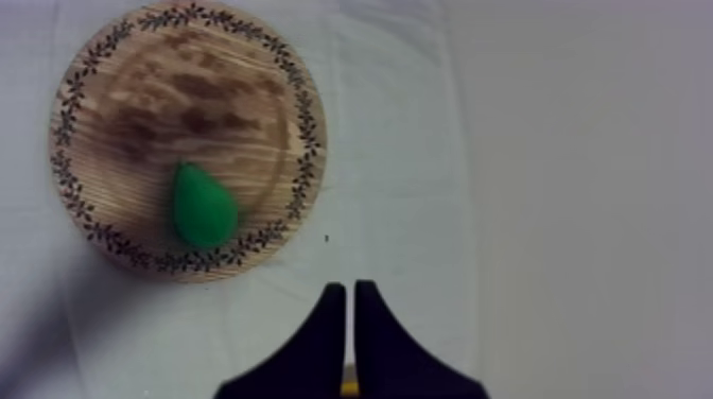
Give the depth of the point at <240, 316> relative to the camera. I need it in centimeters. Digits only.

41.3

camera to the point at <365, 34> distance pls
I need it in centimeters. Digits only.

50.5

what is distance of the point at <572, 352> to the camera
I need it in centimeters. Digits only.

48.2

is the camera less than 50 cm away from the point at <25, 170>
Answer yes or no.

yes

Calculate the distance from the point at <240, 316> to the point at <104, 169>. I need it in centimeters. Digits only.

20.8

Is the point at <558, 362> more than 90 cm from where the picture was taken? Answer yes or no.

no

